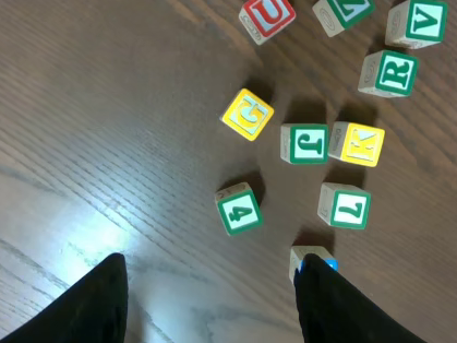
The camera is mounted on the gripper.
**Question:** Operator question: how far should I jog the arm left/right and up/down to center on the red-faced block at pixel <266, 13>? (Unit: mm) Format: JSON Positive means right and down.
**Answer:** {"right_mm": 42, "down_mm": -47}

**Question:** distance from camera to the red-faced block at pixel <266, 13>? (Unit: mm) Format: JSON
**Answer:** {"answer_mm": 260}

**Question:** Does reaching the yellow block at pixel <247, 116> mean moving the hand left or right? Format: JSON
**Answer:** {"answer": "right"}

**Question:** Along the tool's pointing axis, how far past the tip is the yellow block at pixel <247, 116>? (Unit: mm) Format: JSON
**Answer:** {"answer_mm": 181}

